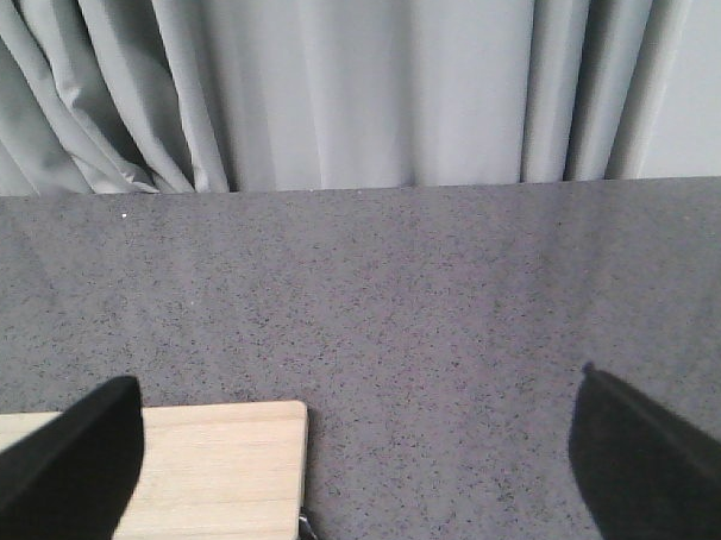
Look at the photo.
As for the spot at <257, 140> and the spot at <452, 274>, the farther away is the spot at <257, 140>.
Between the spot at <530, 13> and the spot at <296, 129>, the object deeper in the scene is the spot at <296, 129>.
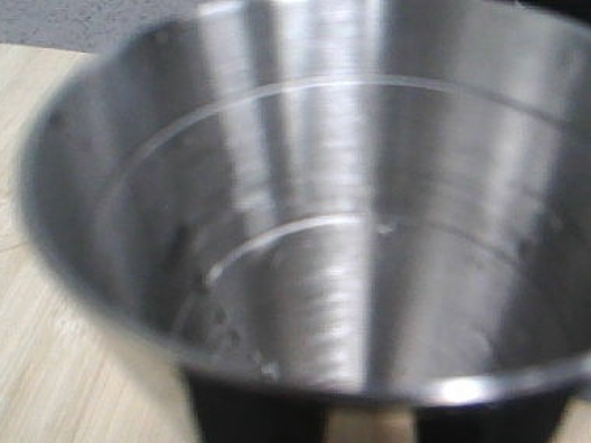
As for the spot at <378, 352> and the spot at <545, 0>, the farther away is the spot at <545, 0>.
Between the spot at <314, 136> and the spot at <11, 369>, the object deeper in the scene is the spot at <11, 369>.
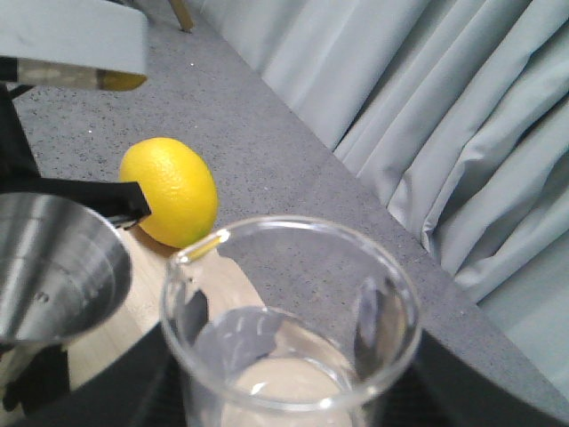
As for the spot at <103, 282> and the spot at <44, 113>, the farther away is the spot at <44, 113>.
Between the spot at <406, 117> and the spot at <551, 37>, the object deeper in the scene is the spot at <406, 117>.
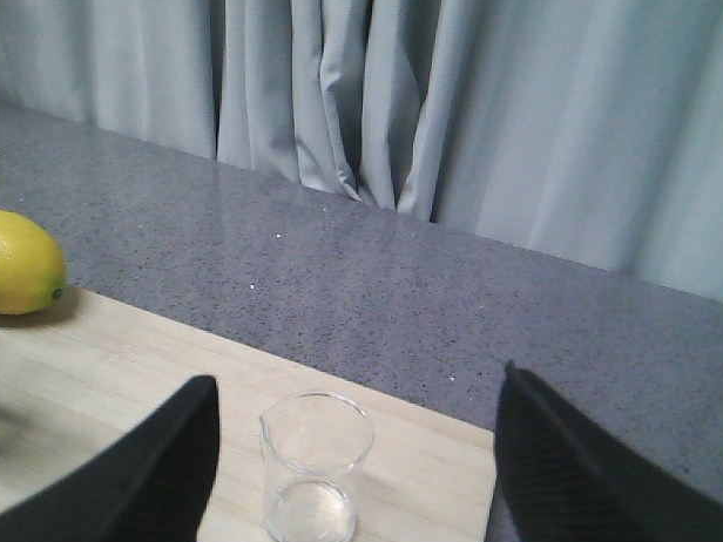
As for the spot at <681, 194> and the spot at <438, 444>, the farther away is the spot at <681, 194>.
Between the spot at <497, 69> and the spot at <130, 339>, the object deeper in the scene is the spot at <497, 69>.
